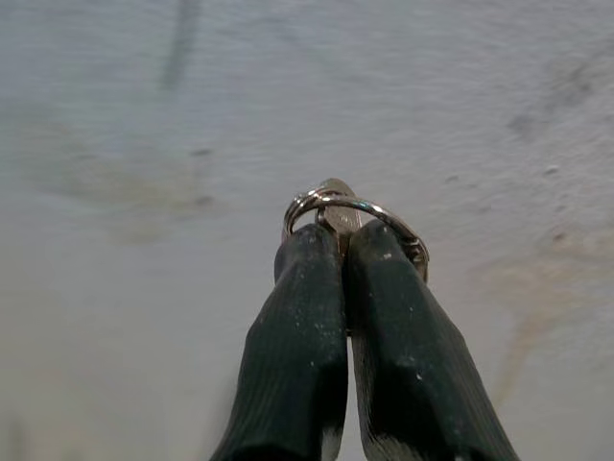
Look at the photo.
<question>What is the distance between the camera and the surface at (203, 161)? Measure in centimeters. Number only.</question>
<answer>21.4</answer>
<question>From the camera, how far is the surface at (473, 221)? Measure in centimeters. Number only.</question>
<answer>19.4</answer>
<question>From this vantage point, how far off is the surface at (219, 39)? Measure in centimeters. Number only.</question>
<answer>17.9</answer>
